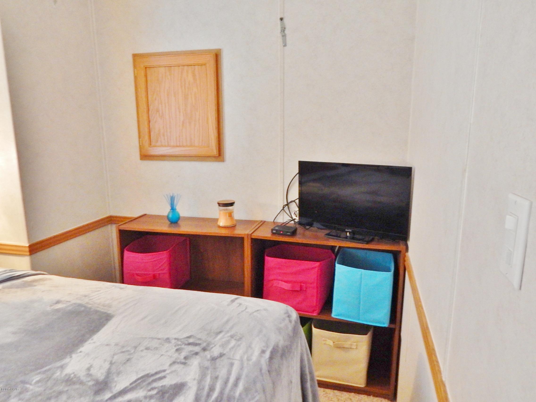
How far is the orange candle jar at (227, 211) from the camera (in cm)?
212.6
